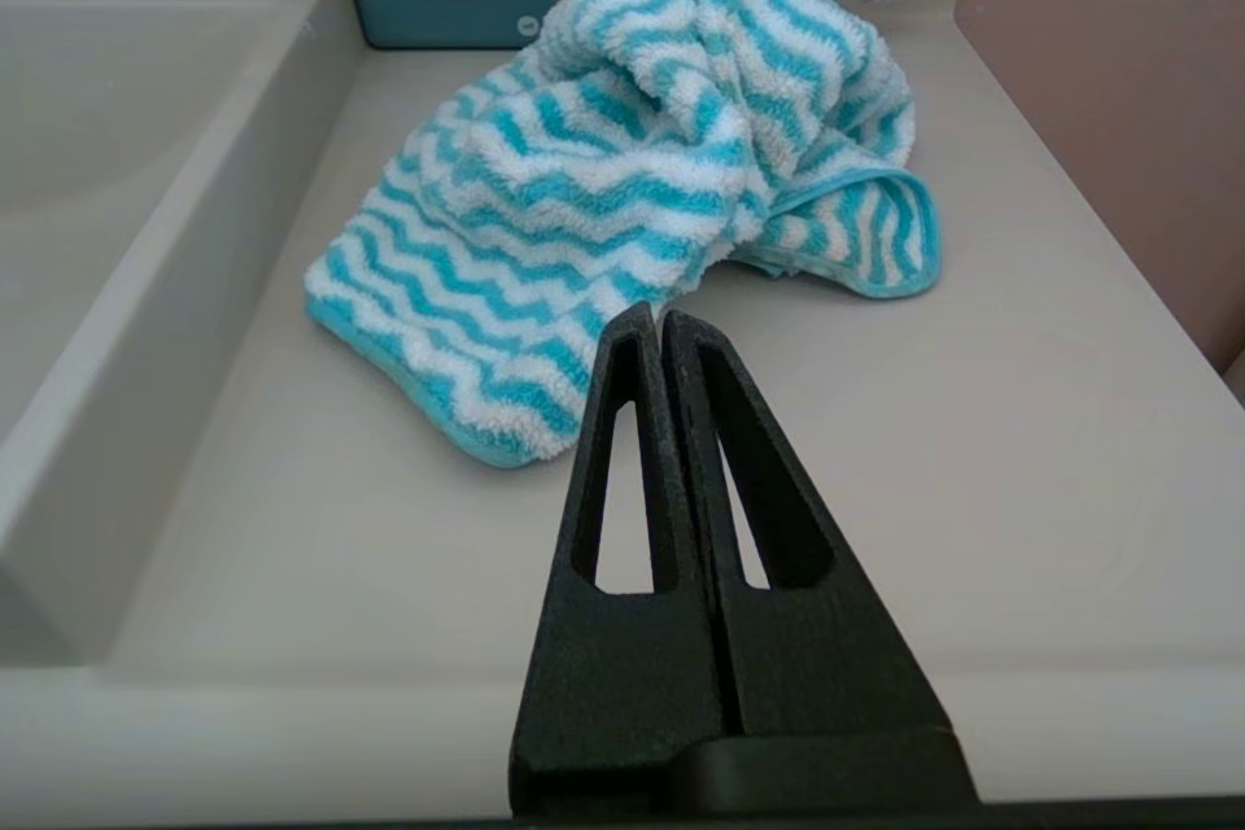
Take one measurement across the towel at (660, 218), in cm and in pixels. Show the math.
Physical size ~ 20.8 cm
Endpoints: (448, 436), (857, 18)
Size in the image = sqrt((857 - 448)**2 + (436 - 18)**2) = 585 px
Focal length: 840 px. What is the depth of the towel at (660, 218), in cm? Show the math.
Depth = focal length * physical size / size in the image = 840 * 20.8 / 585 = 29.9 cm
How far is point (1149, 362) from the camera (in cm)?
31.4
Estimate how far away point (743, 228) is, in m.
0.266
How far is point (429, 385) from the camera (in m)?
0.277
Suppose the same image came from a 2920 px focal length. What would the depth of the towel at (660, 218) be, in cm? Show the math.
Depth = focal length * physical size / size in the image = 2920 * 20.8 / 585 = 103.8 cm
